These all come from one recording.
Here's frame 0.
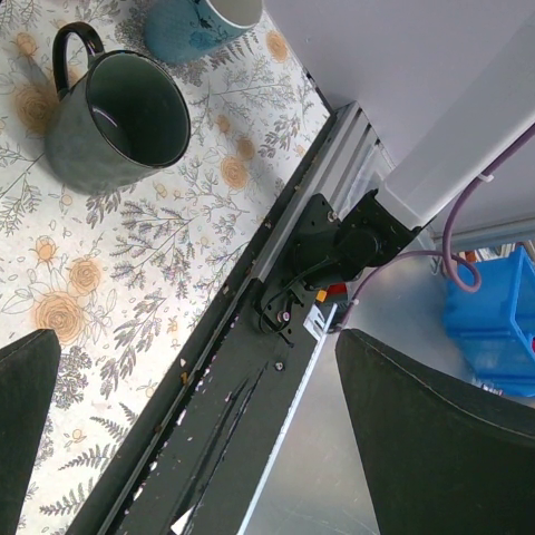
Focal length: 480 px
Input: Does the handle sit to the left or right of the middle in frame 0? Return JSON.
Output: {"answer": "left"}
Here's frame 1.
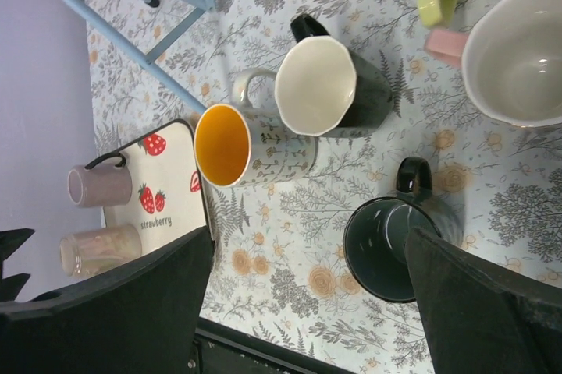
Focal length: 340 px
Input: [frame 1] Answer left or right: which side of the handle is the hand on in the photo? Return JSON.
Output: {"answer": "left"}
